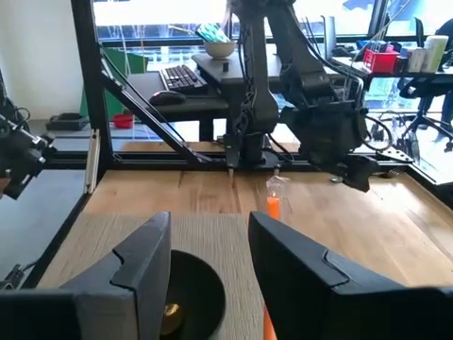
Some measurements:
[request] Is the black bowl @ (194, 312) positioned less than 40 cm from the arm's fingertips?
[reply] yes
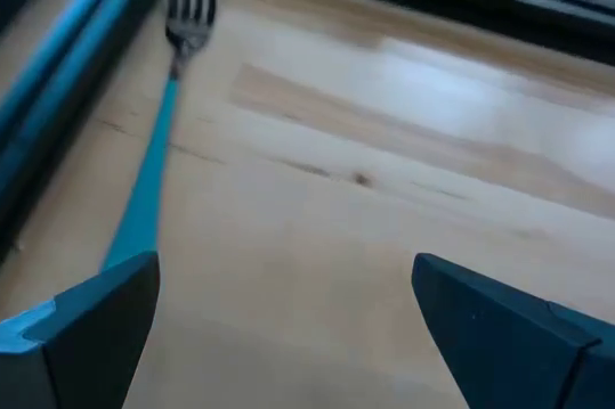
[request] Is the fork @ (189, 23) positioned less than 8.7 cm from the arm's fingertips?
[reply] no
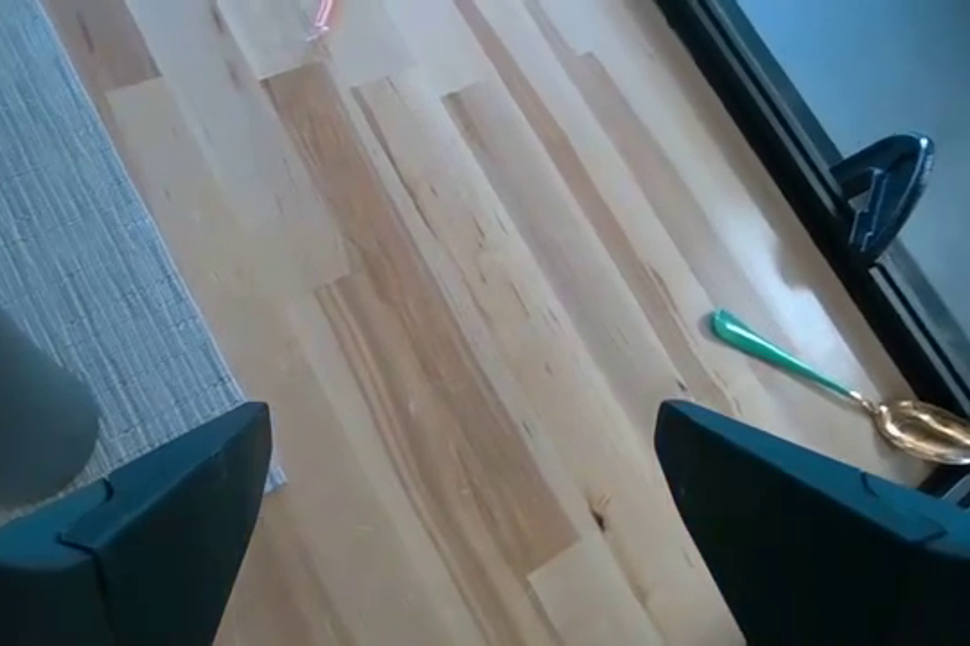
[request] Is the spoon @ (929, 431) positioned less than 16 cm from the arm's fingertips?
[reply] no
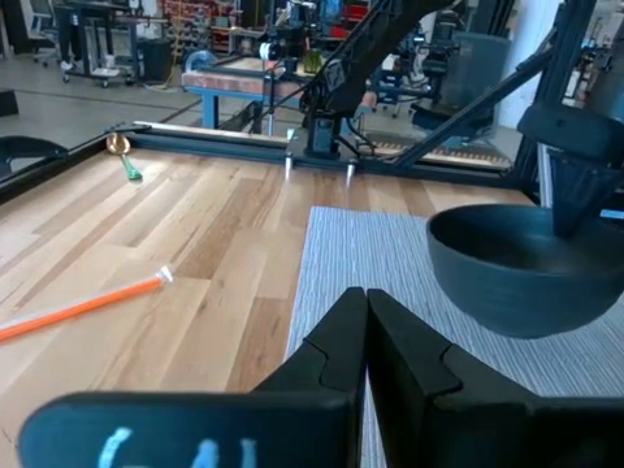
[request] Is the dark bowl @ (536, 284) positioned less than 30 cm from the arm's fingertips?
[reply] yes
